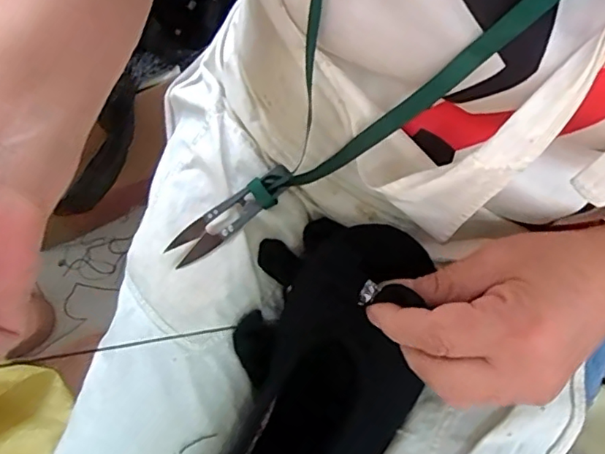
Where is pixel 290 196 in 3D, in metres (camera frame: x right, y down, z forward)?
(-0.009, -0.022, 0.396)

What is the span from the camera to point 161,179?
421 mm

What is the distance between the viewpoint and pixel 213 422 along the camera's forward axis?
1.085 feet

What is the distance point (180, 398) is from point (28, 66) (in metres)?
0.205

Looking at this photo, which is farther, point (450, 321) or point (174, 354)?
point (174, 354)

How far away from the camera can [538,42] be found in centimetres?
20.2

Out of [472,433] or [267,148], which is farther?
[267,148]

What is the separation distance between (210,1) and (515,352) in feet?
2.126

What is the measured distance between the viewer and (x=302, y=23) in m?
0.241

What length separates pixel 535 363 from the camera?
25.7cm

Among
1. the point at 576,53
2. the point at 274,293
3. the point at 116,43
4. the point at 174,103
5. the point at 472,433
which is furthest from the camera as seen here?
the point at 174,103

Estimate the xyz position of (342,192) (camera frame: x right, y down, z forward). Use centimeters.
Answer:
(2.6, -2.3, 37.2)

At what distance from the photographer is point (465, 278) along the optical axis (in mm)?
288

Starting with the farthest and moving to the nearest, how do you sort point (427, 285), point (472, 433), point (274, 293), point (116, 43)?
point (274, 293) → point (472, 433) → point (427, 285) → point (116, 43)

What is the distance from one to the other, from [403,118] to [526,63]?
0.059m

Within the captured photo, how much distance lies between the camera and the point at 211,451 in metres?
0.328

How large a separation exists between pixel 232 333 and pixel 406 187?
0.152 meters

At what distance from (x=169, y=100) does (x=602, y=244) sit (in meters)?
0.350

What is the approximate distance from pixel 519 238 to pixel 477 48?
117mm

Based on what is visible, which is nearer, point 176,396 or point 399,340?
point 399,340

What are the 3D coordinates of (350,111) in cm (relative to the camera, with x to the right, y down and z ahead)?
(2.4, -5.8, 28.0)

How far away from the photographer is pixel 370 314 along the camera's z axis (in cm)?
30.1

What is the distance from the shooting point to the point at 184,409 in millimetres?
326
